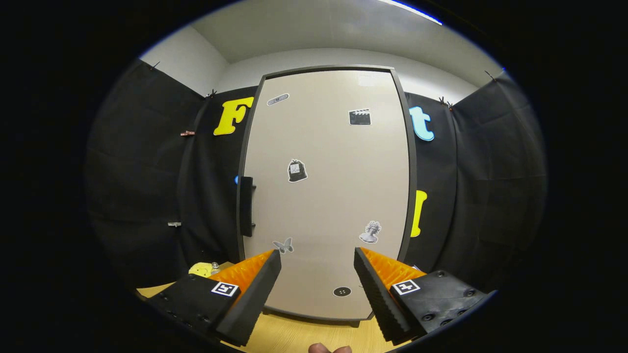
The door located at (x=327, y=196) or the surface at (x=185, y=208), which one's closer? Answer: The door located at (x=327, y=196) is closer.
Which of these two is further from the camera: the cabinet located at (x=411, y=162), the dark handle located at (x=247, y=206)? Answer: The dark handle is more distant.
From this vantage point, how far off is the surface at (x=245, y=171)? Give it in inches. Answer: That's 13.5 in.
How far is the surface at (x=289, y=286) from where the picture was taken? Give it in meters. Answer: Depth: 0.310 m.
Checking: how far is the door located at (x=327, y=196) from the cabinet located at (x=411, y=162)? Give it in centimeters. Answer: My estimate is 18.4 cm.
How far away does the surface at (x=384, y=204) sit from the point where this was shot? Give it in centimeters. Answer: It's 28.0 cm away.
